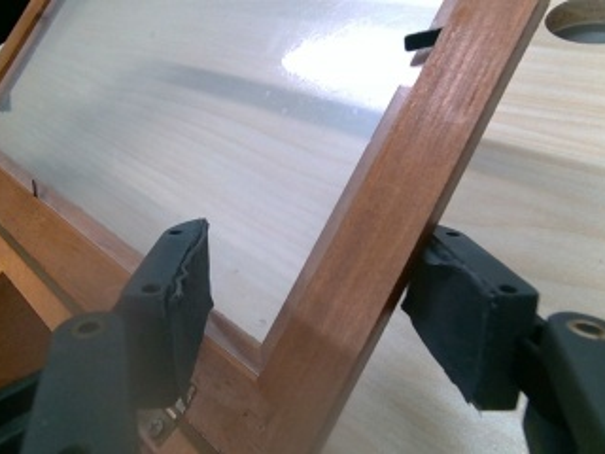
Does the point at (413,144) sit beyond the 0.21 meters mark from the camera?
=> no
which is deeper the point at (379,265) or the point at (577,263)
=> the point at (577,263)
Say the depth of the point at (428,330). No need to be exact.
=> ~0.09 meters
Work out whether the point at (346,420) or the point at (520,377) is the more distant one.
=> the point at (346,420)
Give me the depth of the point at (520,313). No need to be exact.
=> ~0.07 meters
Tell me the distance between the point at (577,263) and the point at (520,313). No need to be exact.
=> ~0.10 meters
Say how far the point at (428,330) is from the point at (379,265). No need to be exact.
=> ~0.02 meters
